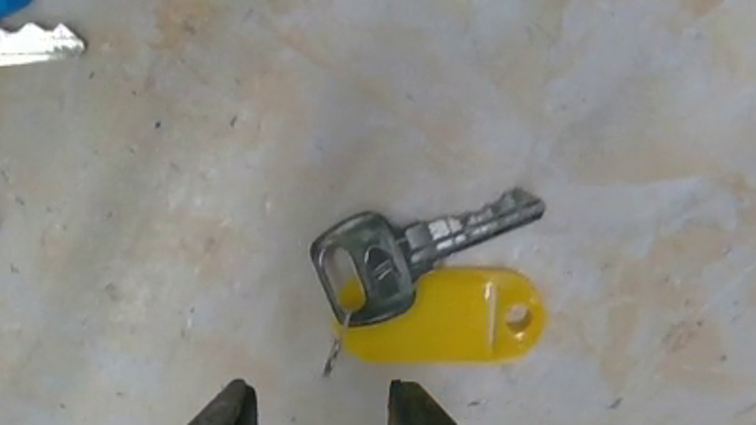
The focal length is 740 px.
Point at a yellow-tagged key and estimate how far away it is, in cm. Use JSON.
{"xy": [473, 314], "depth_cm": 17.2}
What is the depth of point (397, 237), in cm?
16.8
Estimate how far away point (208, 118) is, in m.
0.163
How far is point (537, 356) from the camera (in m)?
0.176
